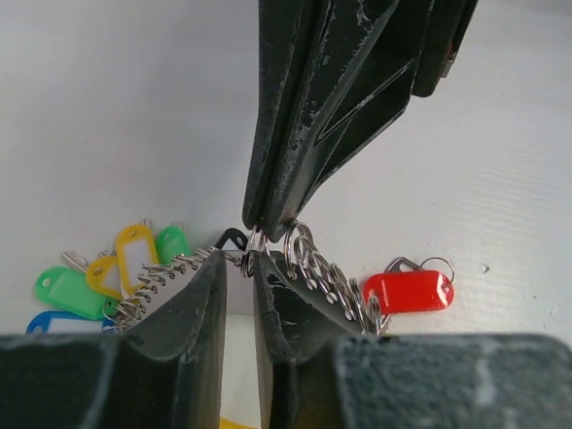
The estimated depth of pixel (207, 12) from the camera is 34 centimeters.
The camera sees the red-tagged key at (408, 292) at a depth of 23 centimeters.
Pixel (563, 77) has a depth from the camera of 32 centimeters.
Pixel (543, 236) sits 26 centimeters from the camera.
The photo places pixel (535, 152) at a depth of 29 centimeters.
